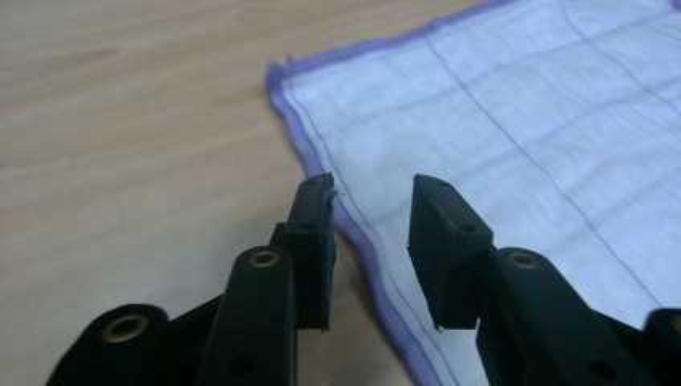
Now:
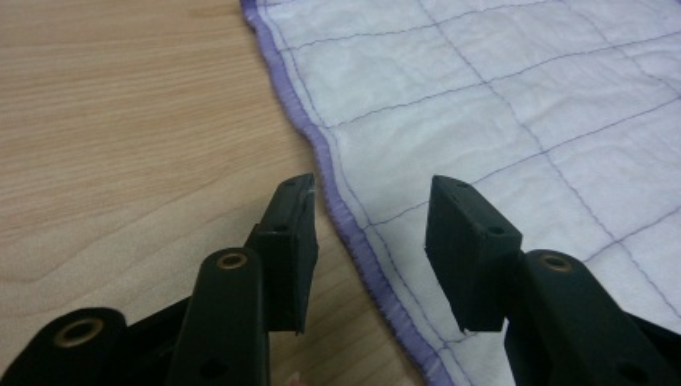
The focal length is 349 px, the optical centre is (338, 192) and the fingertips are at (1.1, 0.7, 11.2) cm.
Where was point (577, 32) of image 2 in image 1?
[607, 78]
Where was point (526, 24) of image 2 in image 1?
[554, 75]
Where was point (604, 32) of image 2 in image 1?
[635, 74]
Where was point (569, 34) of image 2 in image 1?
[599, 81]
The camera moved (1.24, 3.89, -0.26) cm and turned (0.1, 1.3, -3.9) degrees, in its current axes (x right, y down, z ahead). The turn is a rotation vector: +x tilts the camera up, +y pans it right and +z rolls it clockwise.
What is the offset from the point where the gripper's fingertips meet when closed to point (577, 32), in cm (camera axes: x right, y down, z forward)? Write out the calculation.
In image 1: (607, 78)
Lens distortion: small
Without the rotation = (607, 78) rotated by (-0.1, -1.3, 3.9) degrees = (601, 99)
Shift in y = 99 - 32 = 67 px
Pixels from centre = 99 - 192 = -93 px
Depth = (focal length * move down - pixels from centre * move ahead) / shift = (349 * 3.89 - (-93) * (-0.26)) / 67 = (1357.61 - 24.18) / 67 = 1333.43 / 67 = 19.9 cm
Right of the camera: about 13.7 cm
Down from the camera: about -9.3 cm
Offset = (right, down, depth) - fingertips = (13.7, -9.3, 19.9) - (1.1, 0.7, 11.2) = (12.6, -10.0, 8.7) cm
Between the fingers? no
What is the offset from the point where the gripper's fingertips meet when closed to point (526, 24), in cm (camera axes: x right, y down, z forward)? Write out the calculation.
In image 1: (554, 75)
Lens distortion: small
Without the rotation = (554, 75) rotated by (-0.1, -1.3, 3.9) degrees = (550, 92)
Shift in y = 92 - 24 = 68 px
Pixels from centre = 92 - 192 = -100 px
Depth = (focal length * move down - pixels from centre * move ahead) / shift = (349 * 3.89 - (-100) * (-0.26)) / 68 = (1357.61 - 26) / 68 = 1331.61 / 68 = 19.6 cm
Right of the camera = (x - centre x) * depth / focal length = (526 - 338) * 19.6 / 349 = 10.6 cm
Down from the camera = (y - centre y) * depth / focal length = (24 - 192) * 19.6 / 349 = -9.4 cm
Offset = (right, down, depth) - fingertips = (10.6, -9.4, 19.6) - (1.1, 0.7, 11.2) = (9.5, -10.1, 8.4) cm
Between the fingers? no
